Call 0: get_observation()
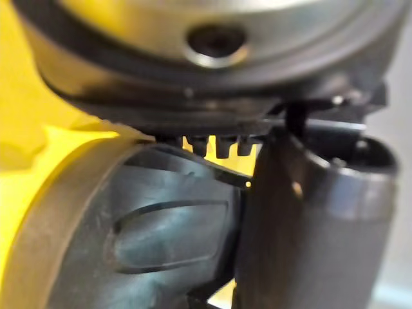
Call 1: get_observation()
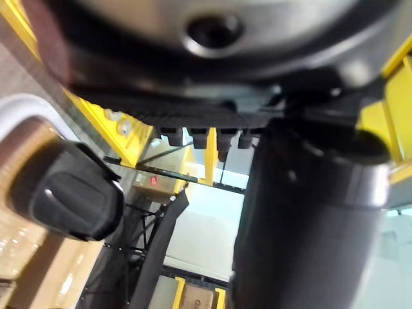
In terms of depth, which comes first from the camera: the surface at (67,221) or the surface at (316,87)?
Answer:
The closer one is the surface at (316,87).
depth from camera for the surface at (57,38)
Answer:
Its depth is about 4.4 centimeters.
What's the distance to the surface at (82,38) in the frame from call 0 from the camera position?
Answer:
It's about 4.2 centimeters away.
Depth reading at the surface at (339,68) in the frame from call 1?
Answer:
About 4.5 centimeters.
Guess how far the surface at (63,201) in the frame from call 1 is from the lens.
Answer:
I'd say 37.7 centimeters.
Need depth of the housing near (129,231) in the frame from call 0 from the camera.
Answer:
About 11.5 centimeters from the camera.
